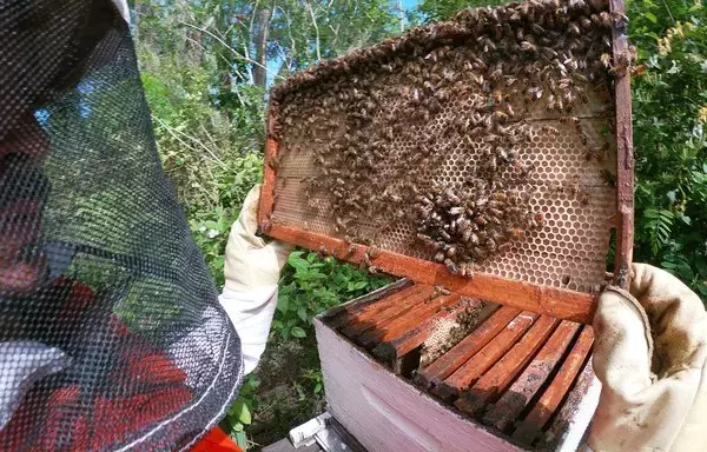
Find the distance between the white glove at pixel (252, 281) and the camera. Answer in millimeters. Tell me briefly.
About 759 millimeters from the camera.

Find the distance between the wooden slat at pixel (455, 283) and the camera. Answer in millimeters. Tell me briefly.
About 539 millimeters from the camera.

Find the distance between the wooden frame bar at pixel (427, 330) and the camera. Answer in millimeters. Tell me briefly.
About 820 millimeters from the camera.

